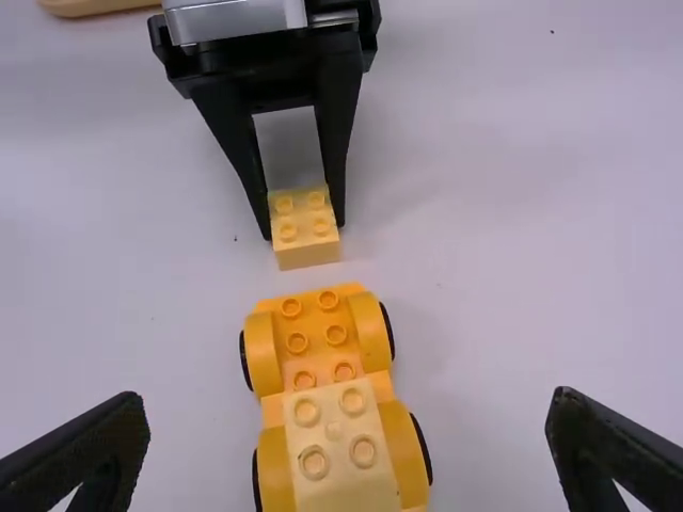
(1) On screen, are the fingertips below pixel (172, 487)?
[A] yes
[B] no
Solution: [B] no
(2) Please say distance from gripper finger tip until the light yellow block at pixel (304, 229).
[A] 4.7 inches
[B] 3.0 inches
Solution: [A] 4.7 inches
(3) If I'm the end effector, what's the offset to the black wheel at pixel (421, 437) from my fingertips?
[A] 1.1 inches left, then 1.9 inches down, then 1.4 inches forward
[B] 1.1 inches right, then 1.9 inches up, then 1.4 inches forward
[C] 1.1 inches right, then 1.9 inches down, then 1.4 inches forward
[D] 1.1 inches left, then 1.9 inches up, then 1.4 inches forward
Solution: [C] 1.1 inches right, then 1.9 inches down, then 1.4 inches forward
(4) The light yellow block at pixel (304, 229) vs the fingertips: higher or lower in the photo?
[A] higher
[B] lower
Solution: [A] higher
